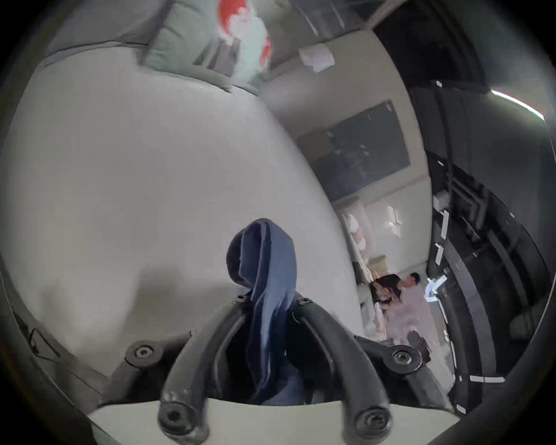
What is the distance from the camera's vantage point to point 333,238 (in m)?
1.011

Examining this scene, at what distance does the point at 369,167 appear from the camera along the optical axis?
2765 millimetres

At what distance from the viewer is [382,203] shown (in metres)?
3.191

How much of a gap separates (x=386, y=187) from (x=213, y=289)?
372.0 centimetres

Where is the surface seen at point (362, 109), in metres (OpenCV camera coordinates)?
(1.422, -1.911, 2.122)

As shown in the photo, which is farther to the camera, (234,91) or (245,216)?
(234,91)

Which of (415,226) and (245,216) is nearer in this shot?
(245,216)

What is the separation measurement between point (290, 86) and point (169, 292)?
2940 mm

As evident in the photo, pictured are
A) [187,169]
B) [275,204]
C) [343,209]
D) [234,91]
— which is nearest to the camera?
[187,169]

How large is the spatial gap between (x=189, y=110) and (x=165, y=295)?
36.1 centimetres

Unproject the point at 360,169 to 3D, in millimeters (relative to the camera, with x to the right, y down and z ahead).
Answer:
(1572, -1025, 2819)

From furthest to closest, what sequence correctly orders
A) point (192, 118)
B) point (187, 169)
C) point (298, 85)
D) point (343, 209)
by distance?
point (343, 209) > point (298, 85) > point (192, 118) > point (187, 169)

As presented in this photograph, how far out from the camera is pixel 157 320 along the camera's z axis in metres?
0.115

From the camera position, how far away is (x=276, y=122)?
108.1 cm

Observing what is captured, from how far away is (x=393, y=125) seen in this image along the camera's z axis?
7.114 feet

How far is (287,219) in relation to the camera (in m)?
0.489

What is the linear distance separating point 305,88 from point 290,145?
1871 mm

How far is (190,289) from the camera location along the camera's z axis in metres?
0.164

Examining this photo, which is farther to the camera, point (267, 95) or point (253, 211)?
point (267, 95)

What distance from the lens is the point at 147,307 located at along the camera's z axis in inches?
4.45

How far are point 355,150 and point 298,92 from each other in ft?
4.664

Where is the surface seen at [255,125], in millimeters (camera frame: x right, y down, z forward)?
(-97, -409, 613)

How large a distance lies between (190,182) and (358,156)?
315.7 cm
